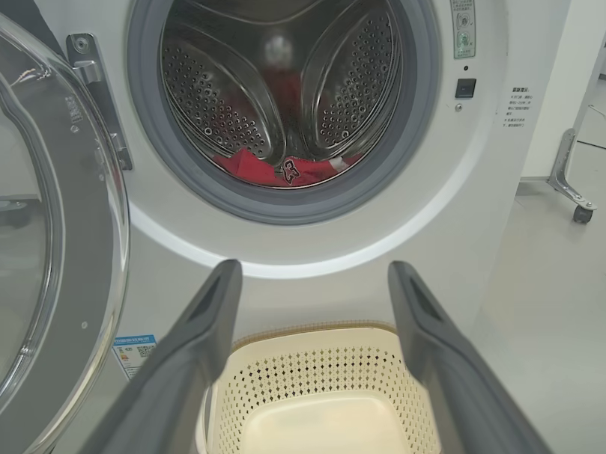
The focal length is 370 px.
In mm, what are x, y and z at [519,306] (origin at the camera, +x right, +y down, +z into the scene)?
(441, 163, 721)

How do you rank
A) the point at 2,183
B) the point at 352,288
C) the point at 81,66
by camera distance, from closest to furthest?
the point at 2,183 < the point at 81,66 < the point at 352,288

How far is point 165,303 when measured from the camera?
0.491 m

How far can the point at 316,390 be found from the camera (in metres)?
0.556

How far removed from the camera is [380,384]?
1.784ft

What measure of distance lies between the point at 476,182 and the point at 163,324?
0.445 metres

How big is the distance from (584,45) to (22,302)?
119.4cm

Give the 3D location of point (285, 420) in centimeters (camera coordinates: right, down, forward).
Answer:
(-2.5, 28.1, 53.8)

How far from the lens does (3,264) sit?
0.247m

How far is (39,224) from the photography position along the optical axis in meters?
0.271

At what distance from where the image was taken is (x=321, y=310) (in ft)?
1.712

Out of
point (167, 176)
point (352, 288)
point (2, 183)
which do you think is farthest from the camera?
point (352, 288)

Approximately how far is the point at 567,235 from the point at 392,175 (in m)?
0.775

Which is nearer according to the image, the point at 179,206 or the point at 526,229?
the point at 179,206

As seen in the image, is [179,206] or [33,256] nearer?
[33,256]

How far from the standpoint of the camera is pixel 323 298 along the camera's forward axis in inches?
20.09

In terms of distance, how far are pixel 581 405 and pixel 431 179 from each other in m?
0.444

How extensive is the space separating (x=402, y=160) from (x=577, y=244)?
0.760 m

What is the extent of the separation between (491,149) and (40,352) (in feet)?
1.526

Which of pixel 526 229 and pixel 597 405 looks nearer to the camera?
pixel 597 405

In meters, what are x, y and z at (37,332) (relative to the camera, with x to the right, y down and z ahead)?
(-0.192, 0.077, 0.273)

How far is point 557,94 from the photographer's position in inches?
36.13

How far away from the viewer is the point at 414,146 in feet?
1.349
